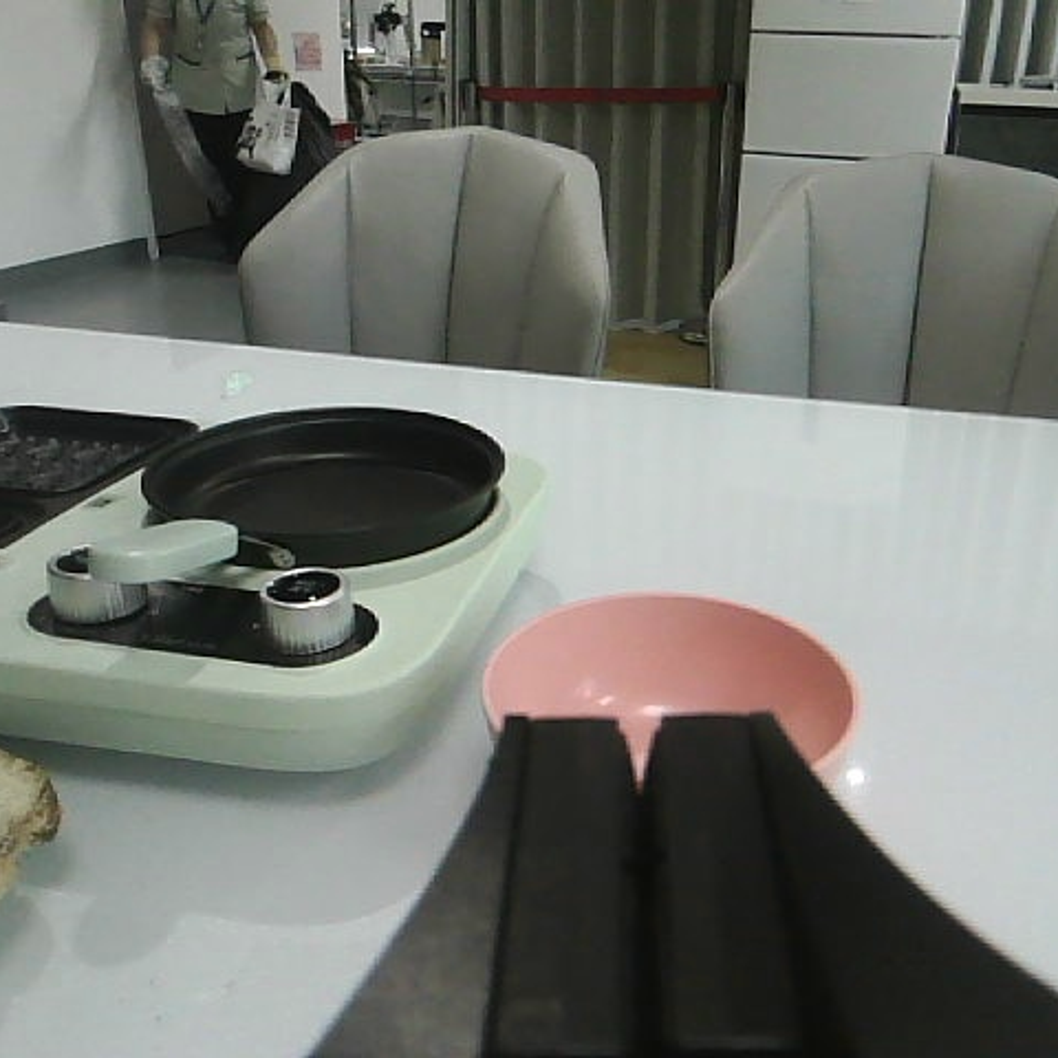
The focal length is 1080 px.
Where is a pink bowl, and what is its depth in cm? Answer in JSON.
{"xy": [638, 660], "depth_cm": 43.6}
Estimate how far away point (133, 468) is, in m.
0.555
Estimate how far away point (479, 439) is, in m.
0.558
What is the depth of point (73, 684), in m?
0.384
